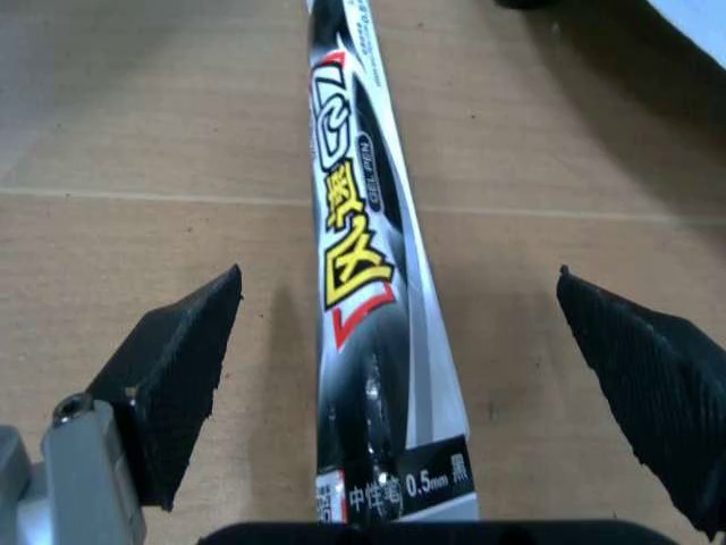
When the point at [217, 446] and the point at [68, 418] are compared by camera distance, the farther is the point at [217, 446].
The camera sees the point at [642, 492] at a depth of 12.8 centimeters.
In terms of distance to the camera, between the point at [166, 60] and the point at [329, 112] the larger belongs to the point at [166, 60].
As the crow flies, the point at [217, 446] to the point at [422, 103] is 15.7 centimeters.
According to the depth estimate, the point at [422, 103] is 19.6 centimeters from the camera.
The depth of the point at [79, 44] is 22.3 centimeters.
